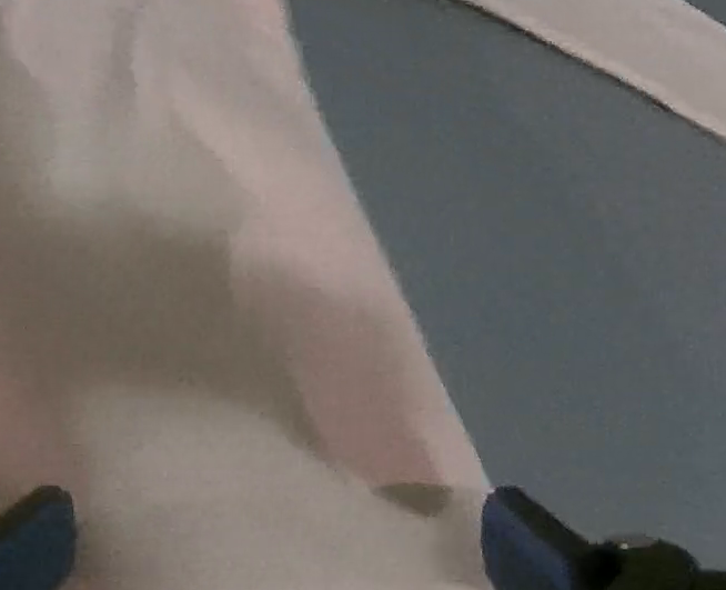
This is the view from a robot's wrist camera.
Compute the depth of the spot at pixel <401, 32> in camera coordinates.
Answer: About 285 millimetres.
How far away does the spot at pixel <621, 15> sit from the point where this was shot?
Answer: About 345 millimetres.
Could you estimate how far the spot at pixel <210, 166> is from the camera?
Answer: About 225 millimetres.
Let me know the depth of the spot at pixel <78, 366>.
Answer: About 182 millimetres.
